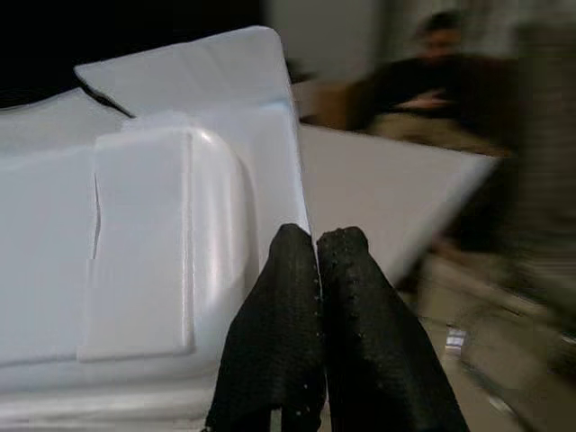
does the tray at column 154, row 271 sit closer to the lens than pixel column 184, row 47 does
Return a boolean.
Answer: True
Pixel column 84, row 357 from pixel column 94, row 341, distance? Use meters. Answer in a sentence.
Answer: The vector from pixel column 84, row 357 to pixel column 94, row 341 has a length of 0.005 meters.
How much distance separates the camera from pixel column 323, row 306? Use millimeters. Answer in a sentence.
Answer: Looking through the camera, pixel column 323, row 306 is about 72 millimeters away.
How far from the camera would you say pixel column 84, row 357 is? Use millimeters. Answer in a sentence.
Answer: Relative to the camera, pixel column 84, row 357 sits at a depth of 97 millimeters.
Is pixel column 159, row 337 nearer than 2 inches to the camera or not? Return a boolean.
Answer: False
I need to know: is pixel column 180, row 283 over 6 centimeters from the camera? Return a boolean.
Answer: True
